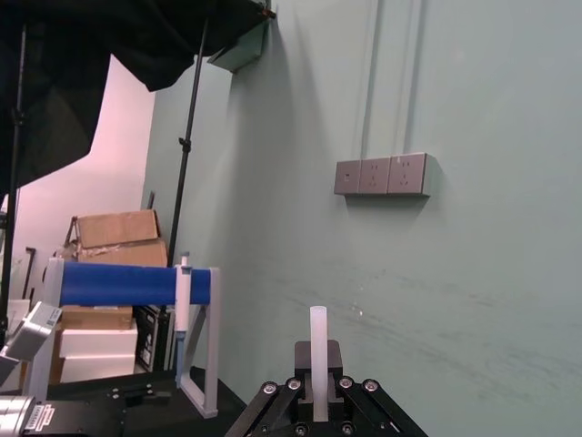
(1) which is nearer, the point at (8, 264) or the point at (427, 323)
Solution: the point at (427, 323)
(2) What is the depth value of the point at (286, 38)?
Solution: approx. 125.7 centimetres
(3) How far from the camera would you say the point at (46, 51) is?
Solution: approx. 108.4 centimetres
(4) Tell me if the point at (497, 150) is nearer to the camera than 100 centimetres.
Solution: yes
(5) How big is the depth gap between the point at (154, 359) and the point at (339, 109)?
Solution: approx. 53.6 centimetres
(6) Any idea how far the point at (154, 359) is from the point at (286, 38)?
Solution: approx. 139.8 centimetres
